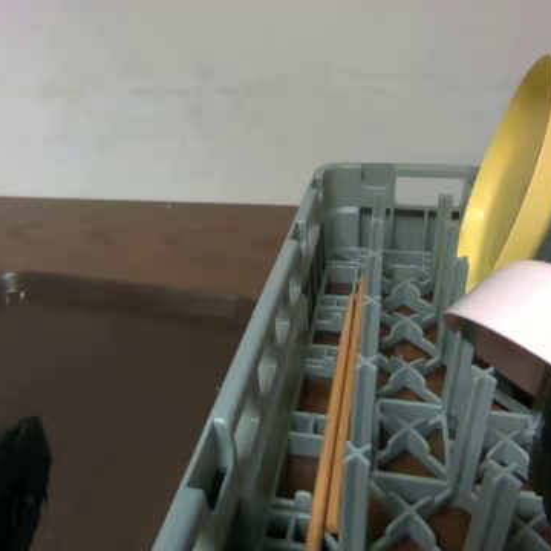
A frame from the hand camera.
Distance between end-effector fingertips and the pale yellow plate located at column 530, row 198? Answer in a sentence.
Distance is 238 mm.
